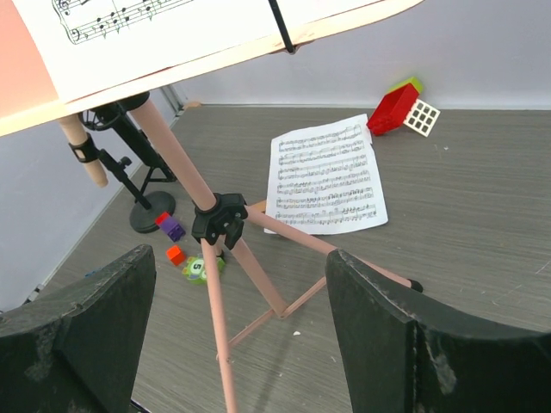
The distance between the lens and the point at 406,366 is 0.08 meters.
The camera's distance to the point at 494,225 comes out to 0.57 meters.
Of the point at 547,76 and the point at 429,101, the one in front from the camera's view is the point at 547,76.
